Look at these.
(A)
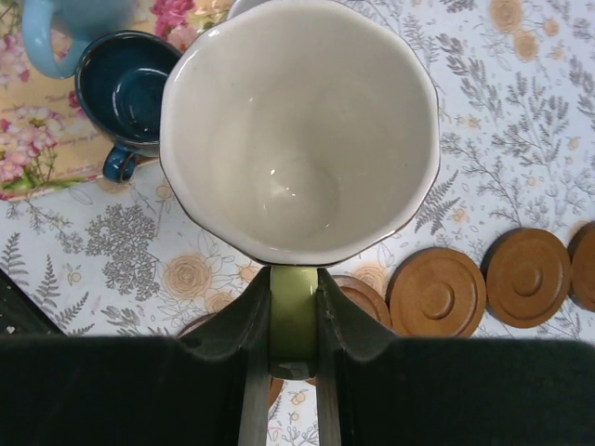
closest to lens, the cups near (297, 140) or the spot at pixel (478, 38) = the cups near (297, 140)
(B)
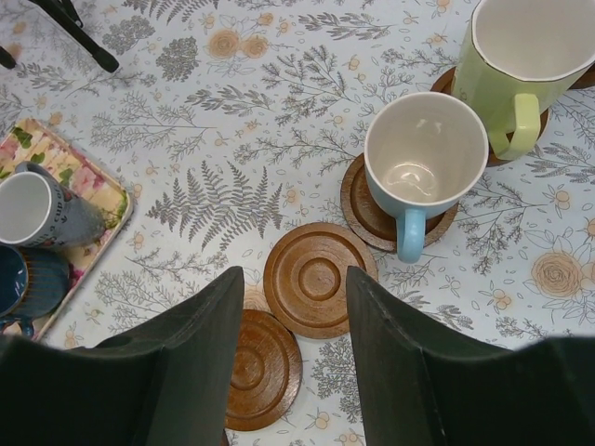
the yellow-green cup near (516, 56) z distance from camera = 0.27 m
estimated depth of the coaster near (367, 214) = 0.35 m
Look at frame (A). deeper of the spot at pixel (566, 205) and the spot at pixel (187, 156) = the spot at pixel (566, 205)
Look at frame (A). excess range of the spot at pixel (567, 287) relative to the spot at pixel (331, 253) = 0.30 m
